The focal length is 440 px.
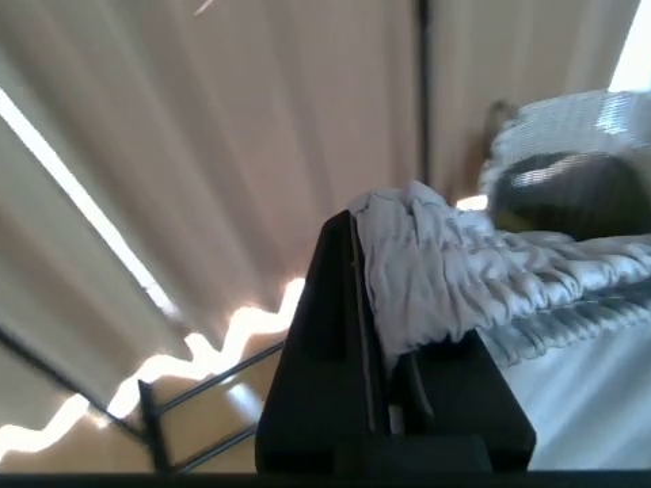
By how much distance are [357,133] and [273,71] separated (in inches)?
10.13

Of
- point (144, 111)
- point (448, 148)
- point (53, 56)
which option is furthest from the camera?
point (448, 148)

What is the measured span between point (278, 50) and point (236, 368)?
30.55 inches

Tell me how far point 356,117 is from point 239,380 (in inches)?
27.96

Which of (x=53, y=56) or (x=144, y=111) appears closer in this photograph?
(x=53, y=56)

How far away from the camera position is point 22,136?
668mm

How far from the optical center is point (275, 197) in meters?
1.007

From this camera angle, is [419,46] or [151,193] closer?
[419,46]

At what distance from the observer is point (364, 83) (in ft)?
2.996

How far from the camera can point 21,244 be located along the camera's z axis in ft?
2.717

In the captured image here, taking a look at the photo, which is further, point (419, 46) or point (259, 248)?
point (259, 248)

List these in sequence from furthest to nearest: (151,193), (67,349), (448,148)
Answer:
1. (448,148)
2. (67,349)
3. (151,193)

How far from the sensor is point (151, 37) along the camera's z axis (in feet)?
2.249

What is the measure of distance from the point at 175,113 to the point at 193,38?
0.127 metres

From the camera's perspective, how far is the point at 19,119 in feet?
2.123

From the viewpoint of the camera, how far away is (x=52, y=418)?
3.753 ft

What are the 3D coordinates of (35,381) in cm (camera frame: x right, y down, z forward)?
(-68.0, 32.4, 105.4)

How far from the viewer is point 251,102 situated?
0.833 m

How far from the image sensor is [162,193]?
883 millimetres

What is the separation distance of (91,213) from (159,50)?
311mm

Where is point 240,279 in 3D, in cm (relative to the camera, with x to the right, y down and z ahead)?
(-21.1, 8.9, 112.0)

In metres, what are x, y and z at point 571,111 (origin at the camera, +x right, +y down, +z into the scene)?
(0.536, -0.289, 0.957)

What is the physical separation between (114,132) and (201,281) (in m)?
0.406
